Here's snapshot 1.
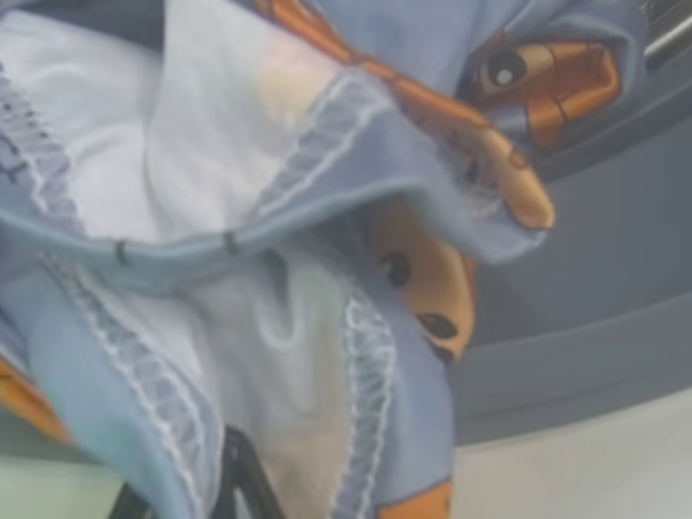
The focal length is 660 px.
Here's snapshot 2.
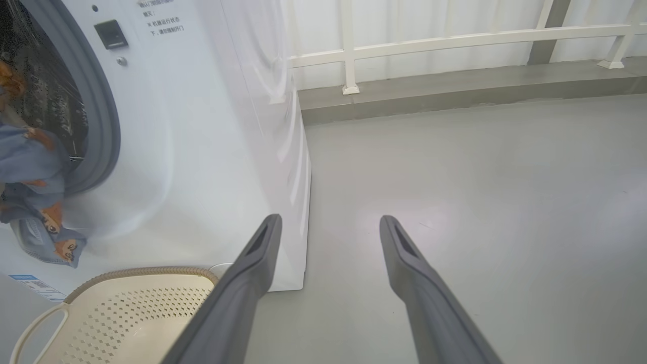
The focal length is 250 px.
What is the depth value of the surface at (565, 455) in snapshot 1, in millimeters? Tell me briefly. About 148 mm.
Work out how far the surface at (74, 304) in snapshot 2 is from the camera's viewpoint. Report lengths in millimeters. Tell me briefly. Approximately 411 mm.
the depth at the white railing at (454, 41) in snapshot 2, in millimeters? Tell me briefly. 1016 mm, roughly.
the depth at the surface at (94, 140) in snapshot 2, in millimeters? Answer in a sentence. I'd estimate 289 mm.
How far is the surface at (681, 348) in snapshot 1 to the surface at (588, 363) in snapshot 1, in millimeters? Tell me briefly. About 17 mm.
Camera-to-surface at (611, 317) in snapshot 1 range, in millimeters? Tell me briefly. Looks like 122 mm.
